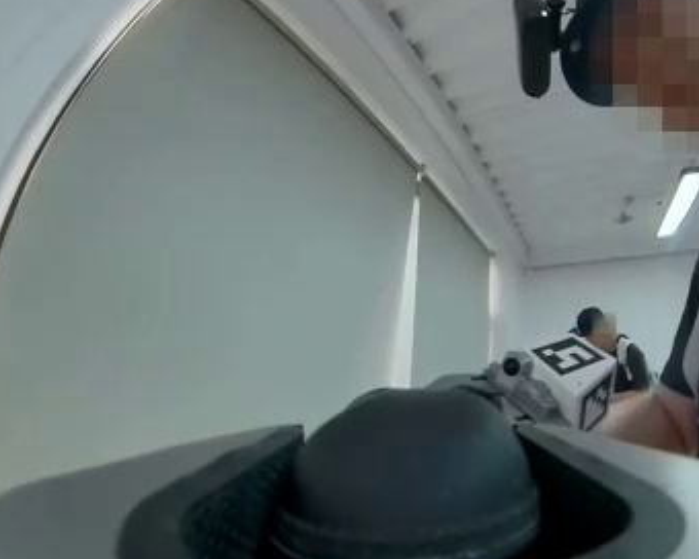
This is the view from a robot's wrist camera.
- distance camera to the surface at (x=373, y=323): 5.0 feet
- the surface at (x=669, y=321) depth: 7.8 feet
- real distance the surface at (x=303, y=19) to the surface at (x=373, y=323): 4.8 feet
- the surface at (x=406, y=40) → the surface at (x=654, y=153) length: 7.0 feet
- point-to-point distance the surface at (x=477, y=77)–the surface at (x=669, y=321): 11.4 feet
- deeper of the surface at (x=303, y=19) and the surface at (x=654, y=153): the surface at (x=654, y=153)
